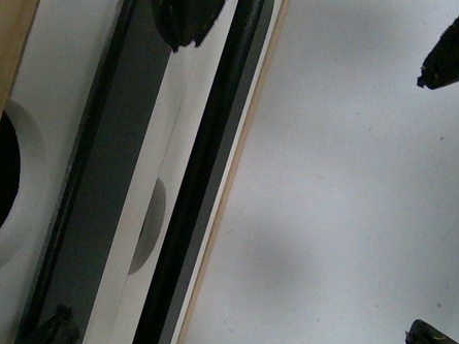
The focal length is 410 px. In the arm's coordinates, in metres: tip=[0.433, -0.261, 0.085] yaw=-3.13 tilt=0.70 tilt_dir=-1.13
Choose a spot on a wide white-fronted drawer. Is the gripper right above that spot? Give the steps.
Wide white-fronted drawer: at (63, 79)
Spot straight below the gripper: (292, 290)
Error right in the picture ≈ -0.033 m
Error up in the picture ≈ 0.052 m
Picture right, in the arm's axes = (cos(yaw), sin(yaw)) = (cos(-3.13), sin(-3.13)) = (-1.000, -0.012)
Picture up, in the arm's axes = (-sin(yaw), cos(yaw)) = (0.012, -1.000)
Move = error right * picture right + error up * picture up = -0.033 * (-1.000, -0.012) + 0.052 * (0.012, -1.000) = (0.034, -0.052) m
New position = tip + move = (0.433, -0.261) + (0.034, -0.052) = (0.467, -0.313) m
Length of the move = sqrt(0.034^2 + (-0.052)^2) = 0.062 m
Lined up (within 0.02 m)? 0.062 >= 0.02, so no
